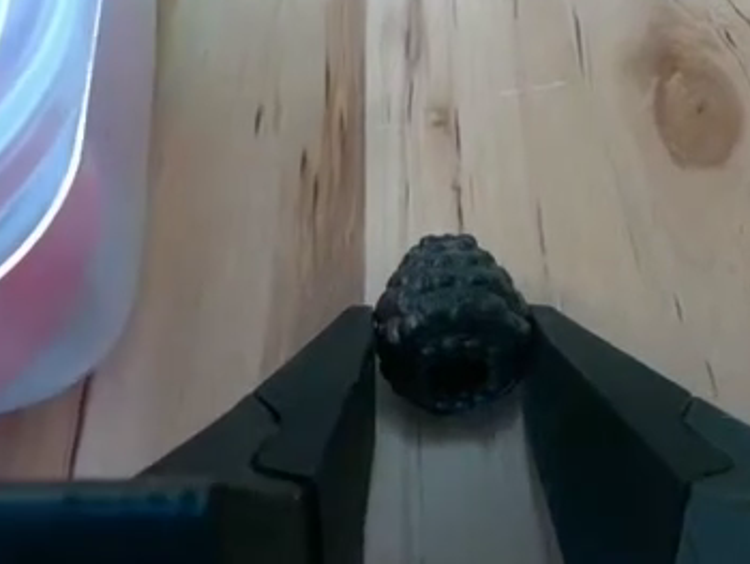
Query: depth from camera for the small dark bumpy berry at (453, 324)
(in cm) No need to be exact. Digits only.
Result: 9
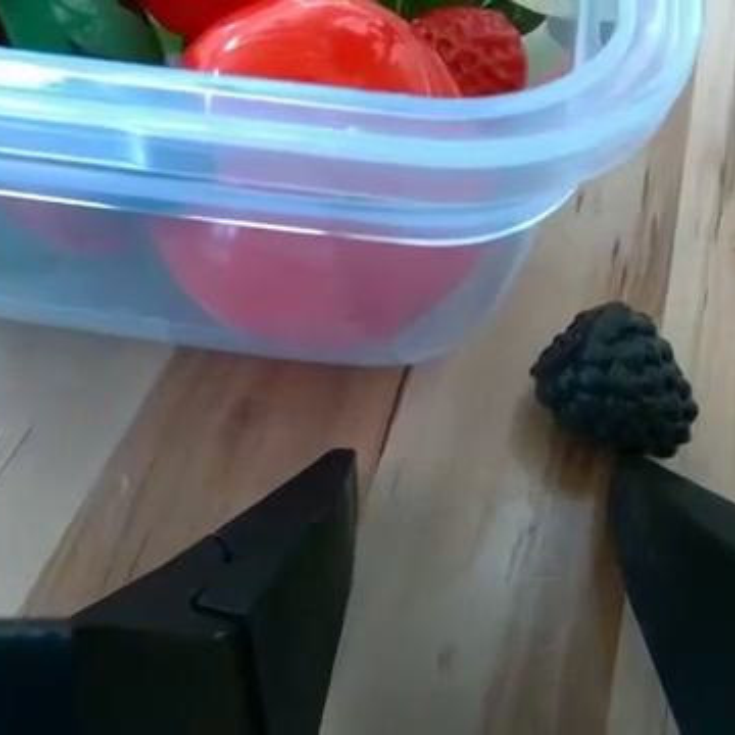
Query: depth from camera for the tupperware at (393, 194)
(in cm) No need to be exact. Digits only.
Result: 7
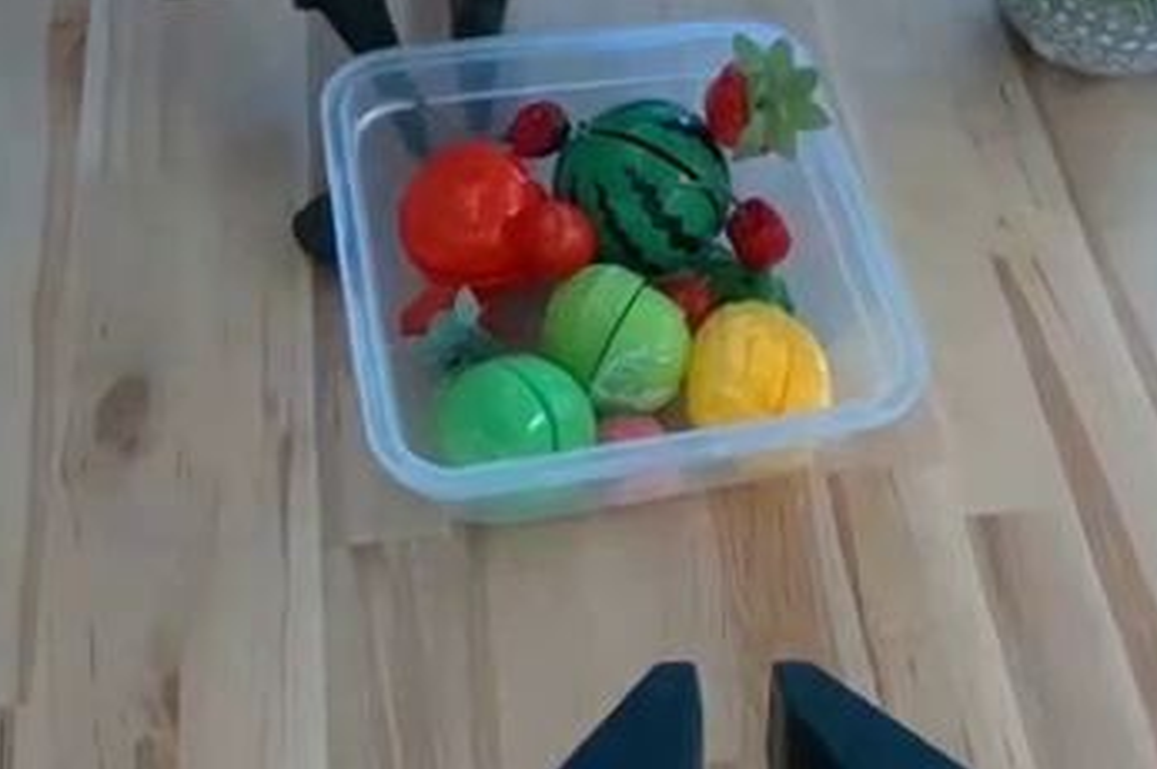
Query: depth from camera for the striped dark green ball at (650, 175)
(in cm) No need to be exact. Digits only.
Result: 38
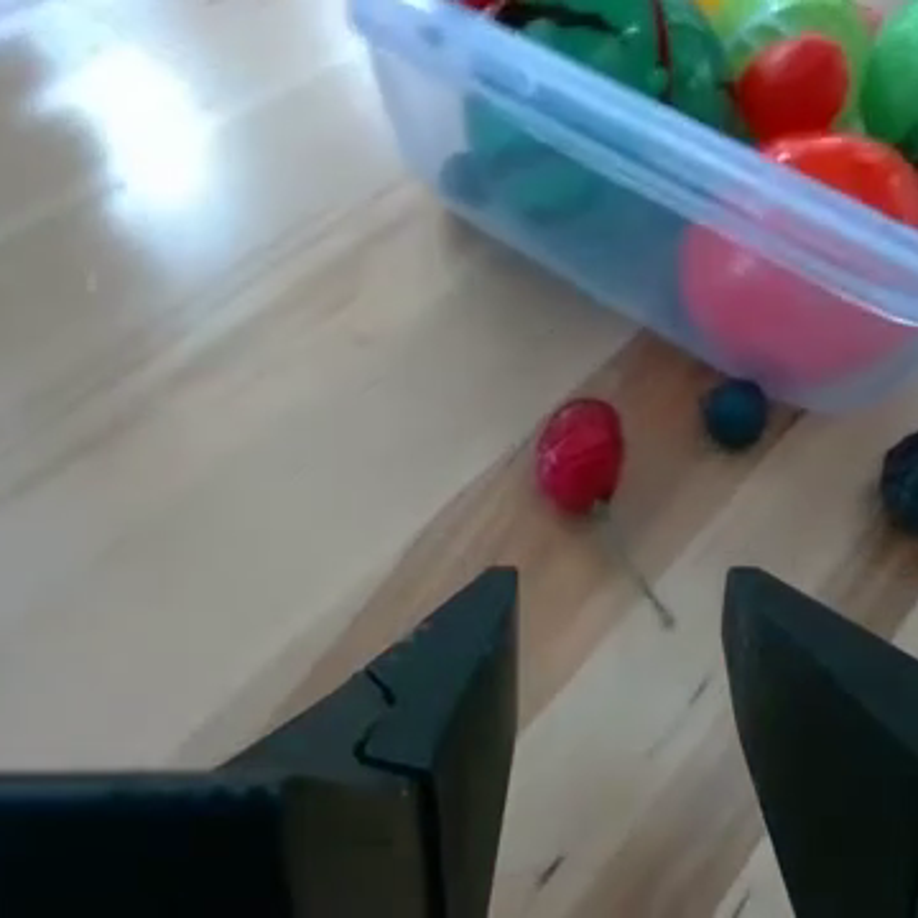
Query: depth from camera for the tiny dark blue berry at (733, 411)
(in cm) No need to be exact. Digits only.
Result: 18
